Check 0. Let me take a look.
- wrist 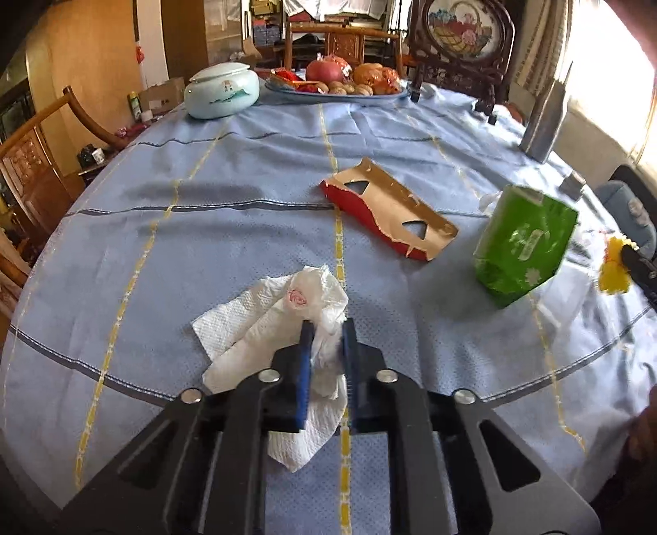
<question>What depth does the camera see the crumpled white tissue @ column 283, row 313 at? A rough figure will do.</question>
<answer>13cm.</answer>
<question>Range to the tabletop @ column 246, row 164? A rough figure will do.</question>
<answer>I'd say 23cm.</answer>
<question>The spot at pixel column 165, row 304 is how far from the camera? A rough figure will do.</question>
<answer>13cm from the camera.</answer>
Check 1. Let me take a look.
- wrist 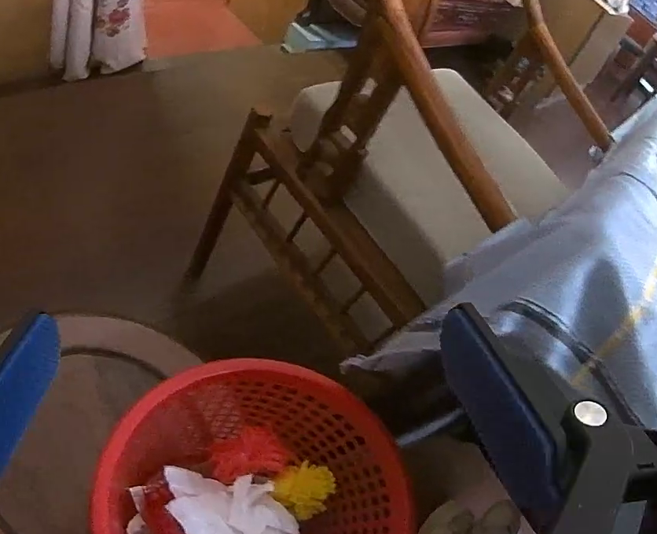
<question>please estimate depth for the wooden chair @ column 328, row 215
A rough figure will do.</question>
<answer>About 64cm.</answer>
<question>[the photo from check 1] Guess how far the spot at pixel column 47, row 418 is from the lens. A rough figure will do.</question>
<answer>Depth: 38cm.</answer>
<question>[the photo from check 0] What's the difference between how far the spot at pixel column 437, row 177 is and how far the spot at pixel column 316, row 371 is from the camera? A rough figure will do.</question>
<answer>Estimated 13cm.</answer>
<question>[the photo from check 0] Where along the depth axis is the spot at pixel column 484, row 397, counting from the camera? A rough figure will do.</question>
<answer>Estimated at 11cm.</answer>
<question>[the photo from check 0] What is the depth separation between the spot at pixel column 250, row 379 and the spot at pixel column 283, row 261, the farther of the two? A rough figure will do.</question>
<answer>The gap is 9cm.</answer>
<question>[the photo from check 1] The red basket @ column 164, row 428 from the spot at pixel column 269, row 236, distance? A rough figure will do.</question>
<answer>I'd say 47cm.</answer>
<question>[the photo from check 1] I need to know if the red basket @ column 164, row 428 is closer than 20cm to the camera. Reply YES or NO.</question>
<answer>NO</answer>
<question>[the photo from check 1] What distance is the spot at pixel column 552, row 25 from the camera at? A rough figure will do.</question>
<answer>203cm or so.</answer>
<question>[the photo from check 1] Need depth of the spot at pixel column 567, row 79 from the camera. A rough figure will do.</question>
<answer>Approximately 77cm.</answer>
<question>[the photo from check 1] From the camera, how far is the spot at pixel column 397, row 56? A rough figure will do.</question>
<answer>Close to 47cm.</answer>
